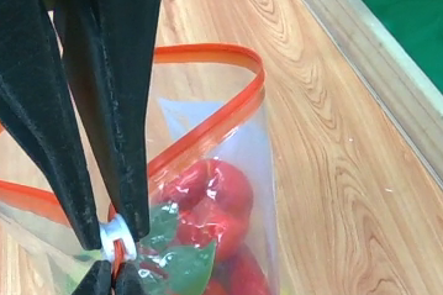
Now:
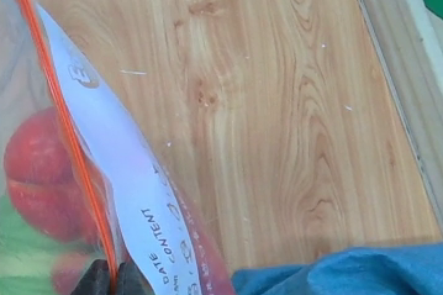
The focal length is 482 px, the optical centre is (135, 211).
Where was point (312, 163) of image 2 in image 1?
[364, 244]
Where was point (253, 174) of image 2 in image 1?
[305, 261]
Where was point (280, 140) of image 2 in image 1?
[326, 226]
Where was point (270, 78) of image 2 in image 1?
[305, 172]
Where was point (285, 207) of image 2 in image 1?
[345, 290]
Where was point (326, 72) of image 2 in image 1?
[358, 161]
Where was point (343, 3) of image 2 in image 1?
[361, 102]
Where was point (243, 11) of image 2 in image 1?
[269, 121]
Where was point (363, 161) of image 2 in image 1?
[416, 237]
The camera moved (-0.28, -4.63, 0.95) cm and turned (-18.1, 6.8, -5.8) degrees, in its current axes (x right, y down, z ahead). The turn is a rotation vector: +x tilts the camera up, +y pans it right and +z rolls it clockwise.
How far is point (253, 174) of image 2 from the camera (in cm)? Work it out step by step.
Same point in image 1: (305, 261)
Lens distortion: small
Corrected for the turn = (305, 261) rotated by (18.1, -6.8, 5.8) degrees = (246, 122)
Parallax in y = 122 − 174 = -52 px
Pixels from centre = 122 − 211 = -89 px
Depth = (focal length × move down − pixels from centre × move ahead) ÷ parallax = (482 × (-4.63) − (-89) × 0.95) ÷ (-52) = (-2231.66 − (-84.55)) ÷ (-52) = -2147.11 ÷ (-52) = 41.3 cm
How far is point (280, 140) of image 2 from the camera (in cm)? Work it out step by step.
Same point in image 1: (326, 226)
Lens distortion: small
Corrected for the turn = (326, 226) rotated by (18.1, -6.8, 5.8) degrees = (273, 89)
Parallax in y = 89 − 140 = -51 px
Pixels from centre = 89 − 211 = -122 px
Depth = (focal length × move down − pixels from centre × move ahead) ÷ parallax = (482 × (-4.63) − (-122) × 0.95) ÷ (-51) = (-2231.66 − (-115.9)) ÷ (-51) = -2115.76 ÷ (-51) = 41.5 cm
